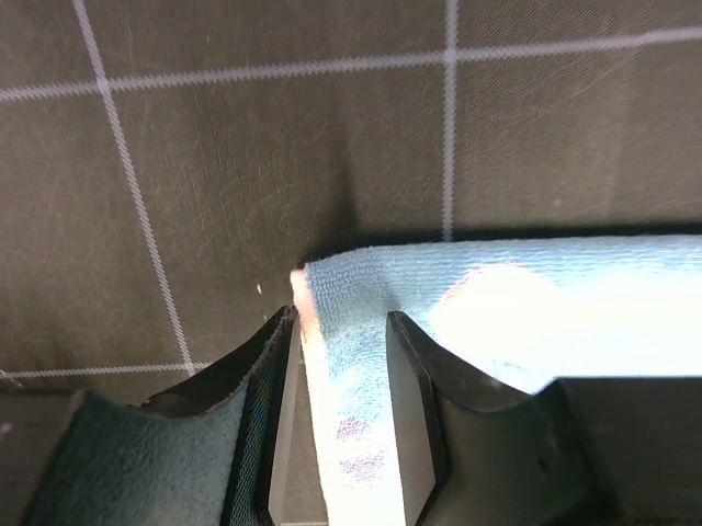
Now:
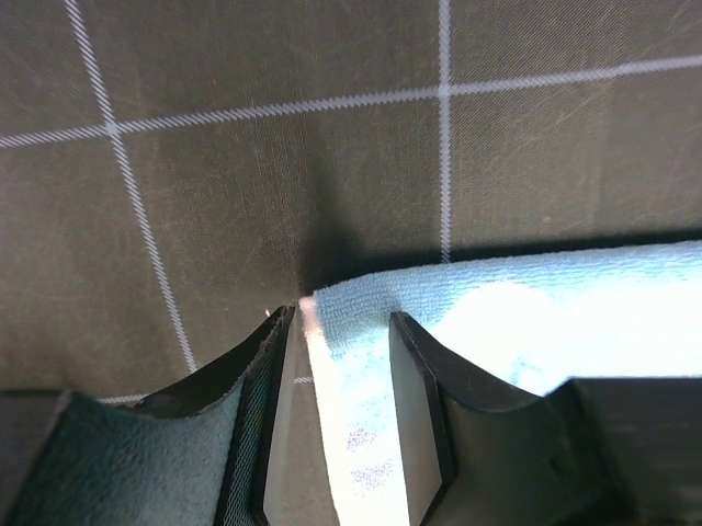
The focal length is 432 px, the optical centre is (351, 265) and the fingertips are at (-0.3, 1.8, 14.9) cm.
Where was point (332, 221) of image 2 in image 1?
[328, 193]
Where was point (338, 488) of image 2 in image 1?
[327, 479]
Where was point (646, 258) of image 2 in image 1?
[666, 248]
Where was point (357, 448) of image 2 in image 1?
[347, 438]
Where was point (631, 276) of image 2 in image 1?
[646, 267]
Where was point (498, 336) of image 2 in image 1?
[500, 326]
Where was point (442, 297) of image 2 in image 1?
[439, 276]
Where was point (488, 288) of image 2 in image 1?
[489, 270]
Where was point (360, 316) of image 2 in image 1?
[353, 288]
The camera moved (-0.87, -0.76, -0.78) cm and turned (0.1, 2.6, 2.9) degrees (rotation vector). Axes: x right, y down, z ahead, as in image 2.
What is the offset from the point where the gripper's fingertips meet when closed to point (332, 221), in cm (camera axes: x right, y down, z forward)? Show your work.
Same point in image 1: (328, 193)
Lens distortion: small
With the camera's turn undone = (328, 193) rotated by (-0.1, -2.6, -2.9) degrees = (305, 195)
Shift in x = 305 − 332 = -27 px
Pixels from centre = 305 − 351 = -46 px
Depth = (focal length × move right − pixels from centre × move ahead) / shift = (432 × (-0.87) − (-46) × (-0.78)) / (-27) = (-375.84 − 35.88) / (-27) = -411.72 / (-27) = 15.2 cm
Right of the camera = (x − centre x) × depth / focal length = (332 − 351) × 15.2 / 432 = -0.7 cm
Down from the camera = (y − centre y) × depth / focal length = (221 − 265) × 15.2 / 432 = -1.5 cm
Offset = (right, down, depth) − fingertips = (-0.7, -1.5, 15.2) − (-0.3, 1.8, 14.9) = (-0.4, -3.3, 0.3) cm
Between the fingers? no
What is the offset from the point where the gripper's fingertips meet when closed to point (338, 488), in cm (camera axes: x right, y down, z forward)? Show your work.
Same point in image 1: (327, 479)
Lens distortion: small
With the camera's turn undone = (327, 479) rotated by (-0.1, -2.6, -2.9) degrees = (318, 482)
Shift in x = 318 − 338 = -20 px
Pixels from centre = 318 − 351 = -33 px
Depth = (focal length × move right − pixels from centre × move ahead) / shift = (432 × (-0.87) − (-33) × (-0.78)) / (-20) = (-375.84 − 25.74) / (-20) = -401.58 / (-20) = 20.1 cm
Right of the camera = (x − centre x) × depth / focal length = (338 − 351) × 20.1 / 432 = -0.6 cm
Down from the camera = (y − centre y) × depth / focal length = (488 − 265) × 20.1 / 432 = 10.4 cm
Offset = (right, down, depth) − fingertips = (-0.6, 10.4, 20.1) − (-0.3, 1.8, 14.9) = (-0.3, 8.6, 5.2) cm
Between the fingers? no
